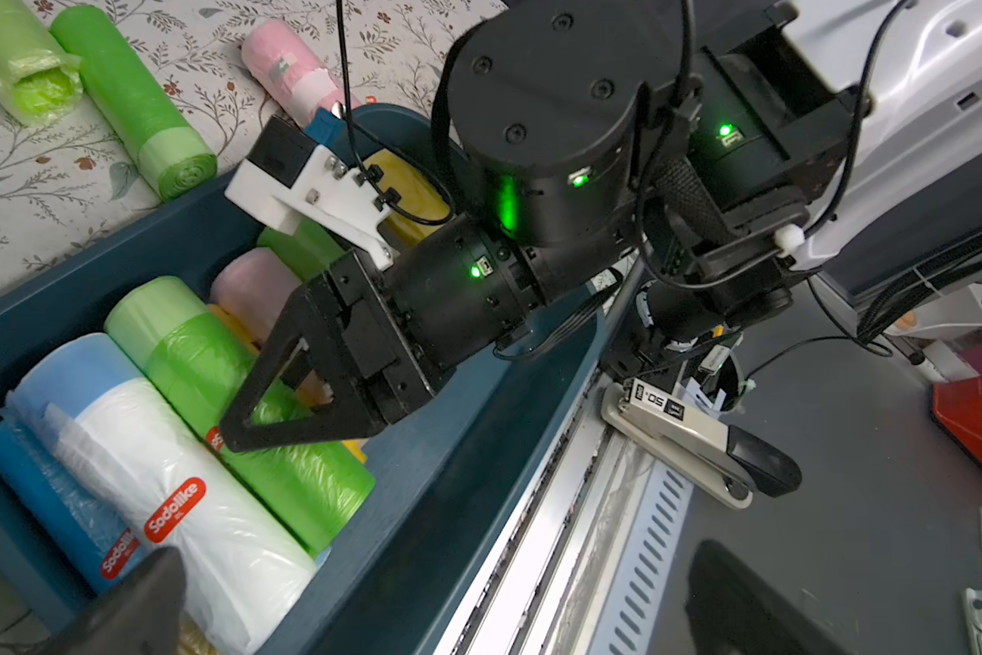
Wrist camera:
Tell me how far the end effector's fingertips are from the storage box at (414, 534). Use a full sentence.

The gap between the jaw tips and the storage box at (414, 534) is about 24.2 centimeters.

How far do the fingertips need to slide left or right to match up with the white-and-blue roll at (178, 481)? Use a full sentence.

Relative to the jaws, the side-to-side position of the white-and-blue roll at (178, 481) is 10.6 centimeters to the left.

Approach-axis distance from fingertips to the white-and-blue roll at (178, 481), please. Use a full sentence.

The approach-axis offset between the TCP and the white-and-blue roll at (178, 481) is 9.2 centimeters.

